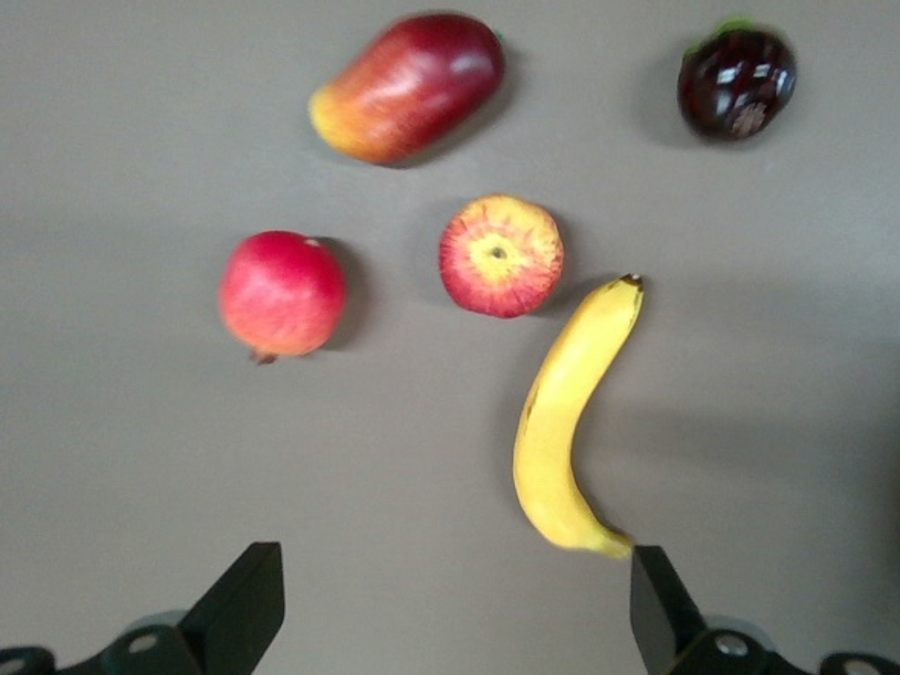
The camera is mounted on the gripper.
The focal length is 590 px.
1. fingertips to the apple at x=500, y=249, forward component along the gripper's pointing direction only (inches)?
About 6.9 in.
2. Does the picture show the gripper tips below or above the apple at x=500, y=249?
Below.
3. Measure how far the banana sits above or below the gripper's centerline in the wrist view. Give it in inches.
Up 1.6 in.
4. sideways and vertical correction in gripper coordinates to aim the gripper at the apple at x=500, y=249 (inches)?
Right 0.5 in and up 4.1 in.
